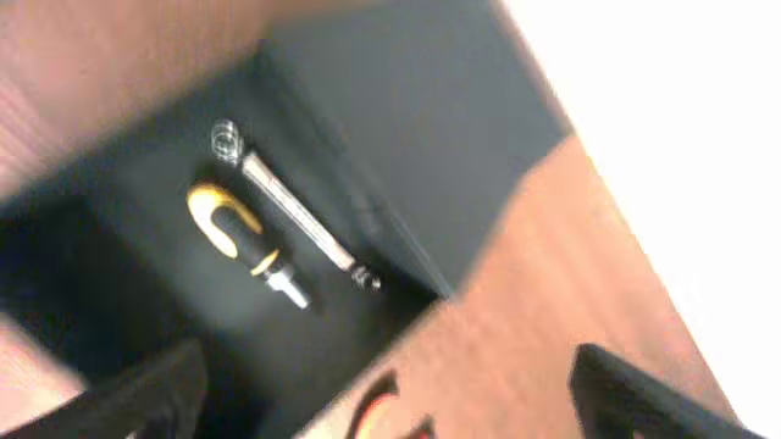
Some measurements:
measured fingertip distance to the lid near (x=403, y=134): 204 mm
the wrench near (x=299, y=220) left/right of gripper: left
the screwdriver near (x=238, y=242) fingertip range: 194 mm
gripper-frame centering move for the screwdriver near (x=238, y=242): left 99 mm / down 52 mm
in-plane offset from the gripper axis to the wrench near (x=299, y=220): left 67 mm / down 53 mm
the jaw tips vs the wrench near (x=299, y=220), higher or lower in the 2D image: lower
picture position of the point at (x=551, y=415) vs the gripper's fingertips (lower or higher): lower
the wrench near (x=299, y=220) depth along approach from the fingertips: 197 mm
